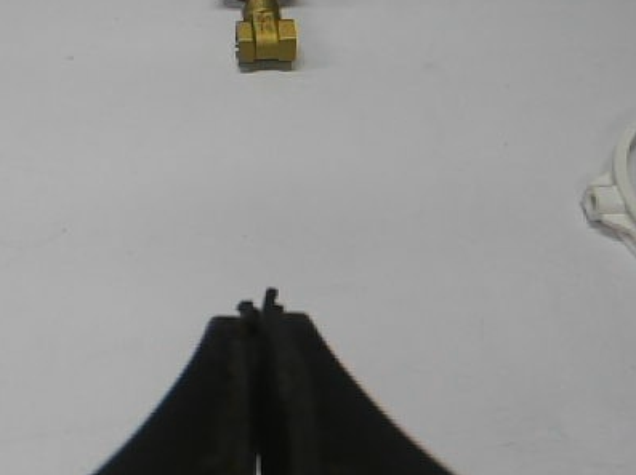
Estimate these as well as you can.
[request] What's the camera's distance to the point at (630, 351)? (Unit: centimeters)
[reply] 37.1 centimeters
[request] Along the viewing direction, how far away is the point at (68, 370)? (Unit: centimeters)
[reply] 33.7 centimeters
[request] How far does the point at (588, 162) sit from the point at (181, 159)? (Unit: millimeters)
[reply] 219 millimeters
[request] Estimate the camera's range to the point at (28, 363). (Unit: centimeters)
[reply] 33.7 centimeters
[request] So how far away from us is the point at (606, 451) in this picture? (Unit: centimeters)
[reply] 34.1 centimeters
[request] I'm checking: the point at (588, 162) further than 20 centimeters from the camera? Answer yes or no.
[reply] yes
